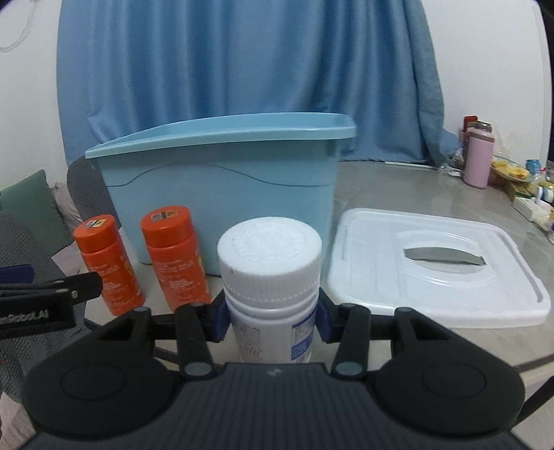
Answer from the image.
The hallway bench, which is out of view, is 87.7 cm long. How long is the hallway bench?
The hallway bench is 87.7 cm long.

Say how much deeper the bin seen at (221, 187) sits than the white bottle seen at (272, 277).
5.6 in

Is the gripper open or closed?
Open, around the white bottle

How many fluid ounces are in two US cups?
There are 16 US fluid ounces in two US cups.

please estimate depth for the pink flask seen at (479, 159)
20.6 in

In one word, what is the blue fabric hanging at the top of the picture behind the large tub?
Curtain

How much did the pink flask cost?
I can't tell its price from the photo.

